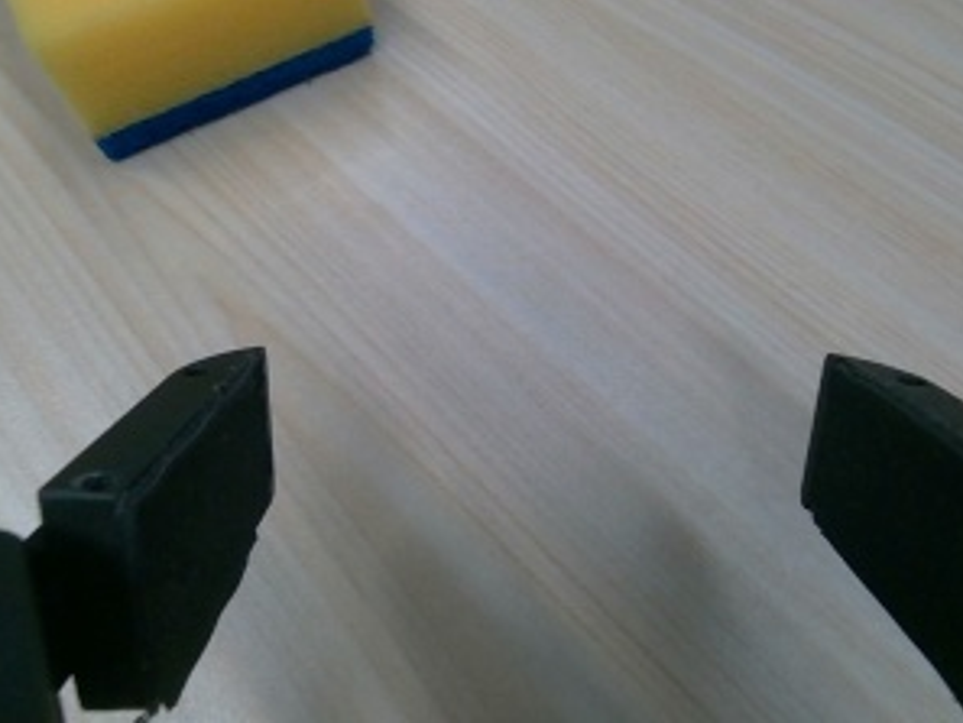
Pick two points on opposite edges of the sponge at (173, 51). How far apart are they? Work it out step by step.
True span ≈ 7.1 cm
Edge pixels: (34, 51), (368, 51)
Apparent span = 368 - 34 = 334 px
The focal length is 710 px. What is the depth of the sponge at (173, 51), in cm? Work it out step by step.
Distance = focal length × true span / apparent span = 710 × 7.1 / 334 = 15.1 cm
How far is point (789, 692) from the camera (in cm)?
11.3
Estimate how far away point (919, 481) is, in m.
0.069
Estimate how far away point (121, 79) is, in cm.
14.5
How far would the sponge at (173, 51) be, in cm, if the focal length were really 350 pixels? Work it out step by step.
Distance = focal length × true span / apparent span = 350 × 7.1 / 334 = 7.4 cm
